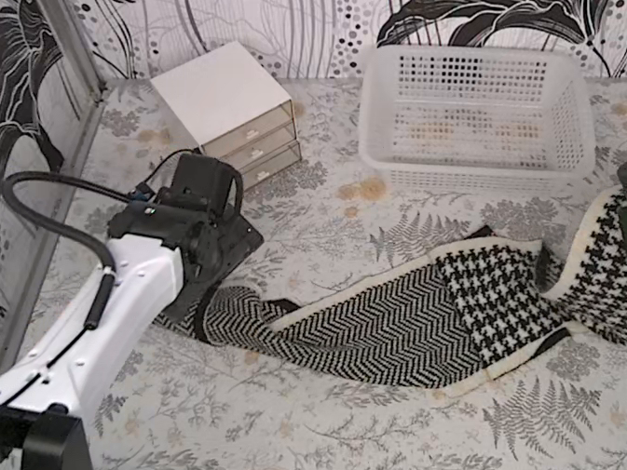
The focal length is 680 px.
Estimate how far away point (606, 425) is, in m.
0.851
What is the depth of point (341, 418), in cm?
86.3
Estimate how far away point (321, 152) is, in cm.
114.2
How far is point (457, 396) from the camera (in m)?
0.874
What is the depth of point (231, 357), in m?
0.914
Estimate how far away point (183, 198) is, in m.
0.670
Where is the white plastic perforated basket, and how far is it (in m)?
(437, 119), 1.172 m
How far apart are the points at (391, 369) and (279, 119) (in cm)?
40.5
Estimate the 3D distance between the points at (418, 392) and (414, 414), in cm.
2.9
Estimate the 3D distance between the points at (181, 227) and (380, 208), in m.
0.500
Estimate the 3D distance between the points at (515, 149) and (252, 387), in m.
0.554
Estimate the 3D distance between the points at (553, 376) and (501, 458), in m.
0.128
